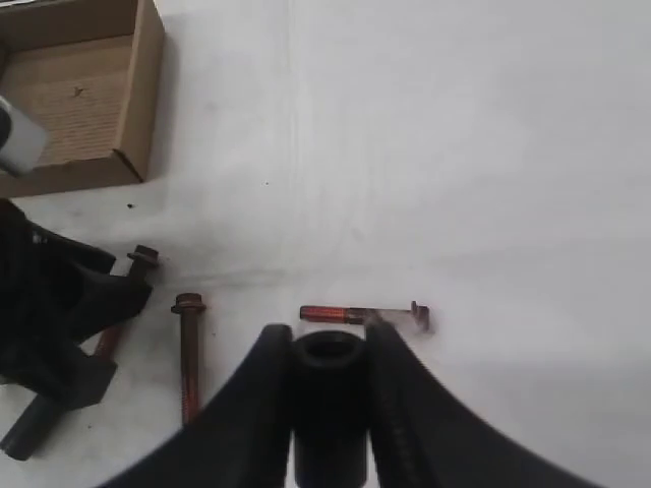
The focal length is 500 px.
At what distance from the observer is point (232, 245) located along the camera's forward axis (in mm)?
337

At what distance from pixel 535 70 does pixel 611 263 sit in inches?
6.03

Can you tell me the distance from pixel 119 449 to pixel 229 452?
0.264m

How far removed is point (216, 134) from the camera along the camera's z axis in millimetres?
381

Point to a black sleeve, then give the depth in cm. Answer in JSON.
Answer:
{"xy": [329, 407], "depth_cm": 10.3}

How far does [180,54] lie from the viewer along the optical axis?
0.424 metres

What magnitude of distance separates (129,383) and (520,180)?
10.95 inches

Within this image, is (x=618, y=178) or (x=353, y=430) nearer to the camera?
(x=353, y=430)

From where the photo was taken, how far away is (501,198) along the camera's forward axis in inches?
12.84

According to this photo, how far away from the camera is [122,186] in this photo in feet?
1.214

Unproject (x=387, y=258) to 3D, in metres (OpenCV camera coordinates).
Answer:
(0.039, 0.023, 0.318)

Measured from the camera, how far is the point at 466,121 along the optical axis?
356 mm

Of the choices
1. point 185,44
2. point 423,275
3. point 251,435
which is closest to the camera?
point 251,435

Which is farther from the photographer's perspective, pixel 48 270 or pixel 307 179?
pixel 307 179

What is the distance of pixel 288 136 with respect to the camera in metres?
0.371

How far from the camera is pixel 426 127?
14.12 inches

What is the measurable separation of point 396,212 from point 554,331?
4.62 inches

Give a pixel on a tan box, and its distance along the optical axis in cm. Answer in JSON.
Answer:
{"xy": [139, 90], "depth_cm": 36.1}

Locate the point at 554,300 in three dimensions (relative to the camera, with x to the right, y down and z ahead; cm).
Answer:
(13.3, 4.6, 29.3)
